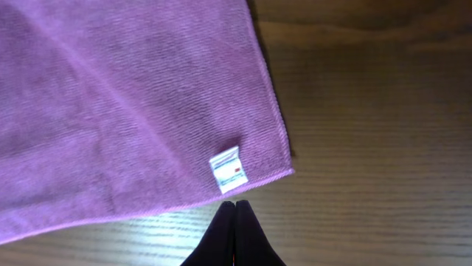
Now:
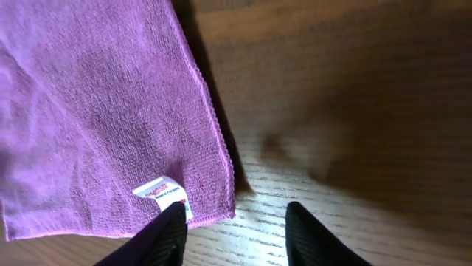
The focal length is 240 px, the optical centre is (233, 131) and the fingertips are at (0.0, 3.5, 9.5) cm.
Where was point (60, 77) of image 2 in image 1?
[125, 53]
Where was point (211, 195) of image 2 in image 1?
[266, 161]
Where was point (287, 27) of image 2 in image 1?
[327, 43]
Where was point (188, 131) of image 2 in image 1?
[248, 111]
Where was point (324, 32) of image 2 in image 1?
[350, 51]
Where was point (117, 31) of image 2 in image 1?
[192, 21]
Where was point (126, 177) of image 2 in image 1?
[193, 151]
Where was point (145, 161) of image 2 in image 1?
[207, 136]
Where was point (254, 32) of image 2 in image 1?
[304, 43]
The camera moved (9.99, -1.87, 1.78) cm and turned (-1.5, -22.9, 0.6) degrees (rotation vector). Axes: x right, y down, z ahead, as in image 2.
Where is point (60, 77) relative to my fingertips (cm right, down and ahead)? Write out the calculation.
In image 1: (125, 53)
Lens distortion: small
Without the rotation = (125, 53) rotated by (1.5, 22.9, -0.6) degrees = (226, 54)
Shift in x = 226 - 60 = 166 px
Pixels from centre = 226 - 233 = -7 px
Depth = (focal length × move right - pixels from centre × move ahead) / shift = (240 × 9.99 - (-7) × 1.78) / 166 = (2397.6 - (-12.46)) / 166 = 2410.06 / 166 = 14.5 cm
Right of the camera ≈ -10.6 cm
Down from the camera ≈ -3.3 cm
From the fingertips = (right, down, depth) - fingertips = (-10.6, -3.3, 14.5) - (0.0, 3.5, 9.5) = (-10.6, -6.8, 5.0) cm
Is that point where the fingertips would close? no
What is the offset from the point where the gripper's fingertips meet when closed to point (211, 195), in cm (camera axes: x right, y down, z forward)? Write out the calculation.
In image 1: (266, 161)
Lens distortion: small
Without the rotation = (266, 161) rotated by (1.5, 22.9, -0.6) degrees = (376, 158)
Shift in x = 376 - 211 = 165 px
Pixels from centre = 376 - 233 = 143 px
Depth = (focal length × move right - pixels from centre × move ahead) / shift = (240 × 9.99 - 143 × 1.78) / 165 = (2397.6 - 254.54) / 165 = 2143.06 / 165 = 13.0 cm
Right of the camera = (x - centre x) × depth / focal length = (211 - 233) × 13.0 / 240 = -1.2 cm
Down from the camera = (y - centre y) × depth / focal length = (195 - 131) × 13.0 / 240 = 3.5 cm
From the fingertips = (right, down, depth) - fingertips = (-1.2, 3.5, 13.0) - (0.0, 3.5, 9.5) = (-1.2, 0.0, 3.5) cm
Is that point where the fingertips would close? no
